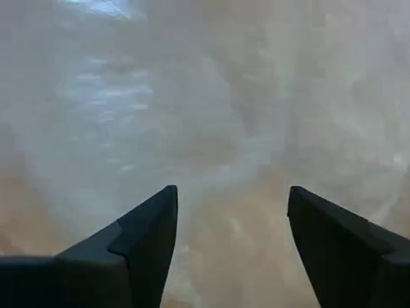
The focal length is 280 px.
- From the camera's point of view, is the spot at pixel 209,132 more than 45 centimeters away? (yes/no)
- No
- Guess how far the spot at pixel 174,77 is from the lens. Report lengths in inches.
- 7.2 inches
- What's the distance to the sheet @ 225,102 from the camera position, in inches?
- 7.1 inches
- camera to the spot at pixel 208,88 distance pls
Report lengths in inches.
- 7.1 inches
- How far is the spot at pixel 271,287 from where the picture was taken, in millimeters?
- 191 millimeters
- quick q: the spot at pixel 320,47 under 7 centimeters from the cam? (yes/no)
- No
